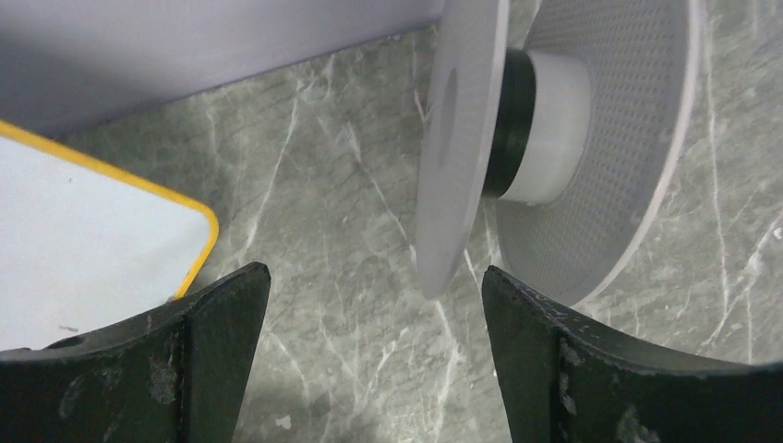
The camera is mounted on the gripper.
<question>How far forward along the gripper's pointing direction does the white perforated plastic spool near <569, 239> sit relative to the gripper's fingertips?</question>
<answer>1.2 inches</answer>
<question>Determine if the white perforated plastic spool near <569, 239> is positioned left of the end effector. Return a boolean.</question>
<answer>false</answer>
